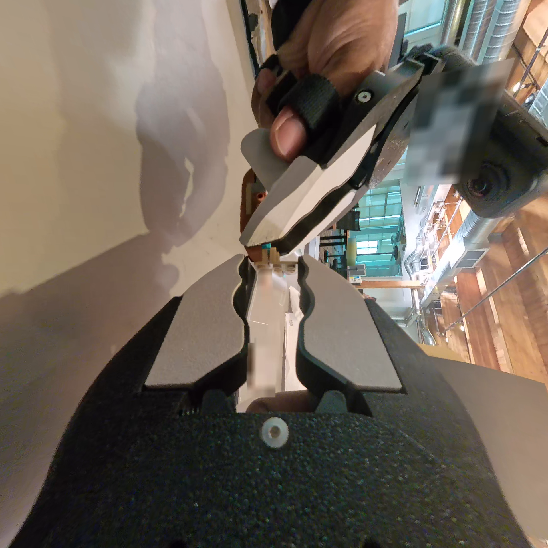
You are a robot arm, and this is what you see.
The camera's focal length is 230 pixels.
Estimate the true distance between the assembly at column 251, row 251 and the spot at column 231, row 282. Answer in a sentence. Answer: Measured point to point, the assembly at column 251, row 251 and the spot at column 231, row 282 are 37 millimetres apart.
How much more distant from the viewpoint is the spot at column 530, row 7 than the assembly at column 251, row 251? Answer in a sentence. Answer: The distance from the camera to the spot at column 530, row 7 exceeds that to the assembly at column 251, row 251 by 3075 millimetres.
From the camera, how far is the spot at column 307, row 372? Answer in a sentence. Answer: The range from the camera to the spot at column 307, row 372 is 73 millimetres.
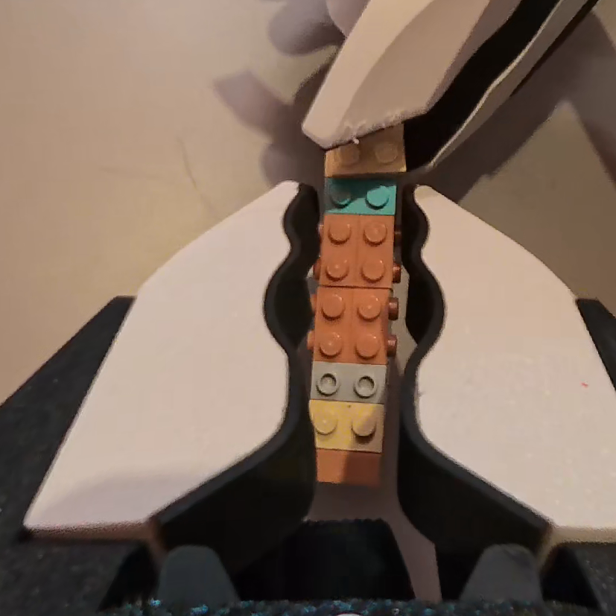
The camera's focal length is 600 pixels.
Estimate the true distance between the spot at column 540, row 254 and the pale table at column 68, row 150. Answer in a sentence. Answer: Measured point to point, the spot at column 540, row 254 and the pale table at column 68, row 150 are 172 millimetres apart.
How much more distant from the viewpoint is the pale table at column 68, row 150 than the spot at column 529, row 340? Answer in a sentence. Answer: The distance from the camera to the pale table at column 68, row 150 exceeds that to the spot at column 529, row 340 by 119 millimetres.
From the camera, how far is the spot at column 519, row 386? Answer in a sentence. Answer: The range from the camera to the spot at column 519, row 386 is 78 millimetres.
